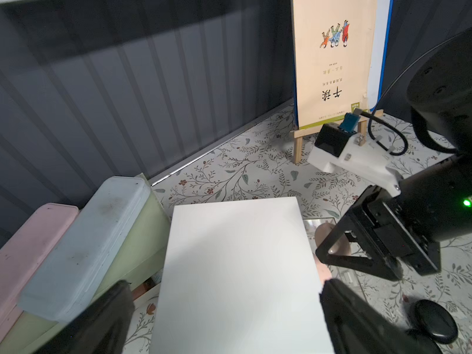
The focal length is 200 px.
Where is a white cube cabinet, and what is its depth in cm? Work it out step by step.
Pixel: (236, 269)
Edges: (162, 275), (318, 275)
Size in pixels = 318 − 162 = 156 px
Physical size ≈ 16.3 cm
Distance from the camera = focal length × physical size ÷ size in pixels = 200 × 16.3 ÷ 156 = 20.9 cm
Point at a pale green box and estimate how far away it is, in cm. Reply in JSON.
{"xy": [138, 245], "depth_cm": 29.6}
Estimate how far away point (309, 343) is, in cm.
17.0
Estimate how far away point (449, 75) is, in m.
0.11
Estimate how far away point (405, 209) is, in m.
0.17
